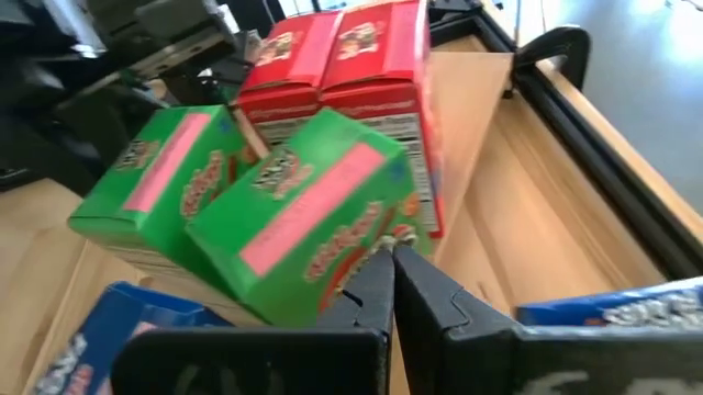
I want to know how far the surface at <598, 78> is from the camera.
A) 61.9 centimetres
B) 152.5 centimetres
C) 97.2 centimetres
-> B
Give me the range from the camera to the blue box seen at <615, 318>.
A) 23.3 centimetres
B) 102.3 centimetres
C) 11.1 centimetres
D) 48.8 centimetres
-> C
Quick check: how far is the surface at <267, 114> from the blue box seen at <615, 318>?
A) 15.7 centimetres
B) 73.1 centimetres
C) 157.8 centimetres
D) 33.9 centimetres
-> A
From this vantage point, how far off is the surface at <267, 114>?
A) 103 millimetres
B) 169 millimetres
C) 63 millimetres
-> B
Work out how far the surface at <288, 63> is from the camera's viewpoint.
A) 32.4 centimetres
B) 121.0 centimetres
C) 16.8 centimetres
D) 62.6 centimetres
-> C
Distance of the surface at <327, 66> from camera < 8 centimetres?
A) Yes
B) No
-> B
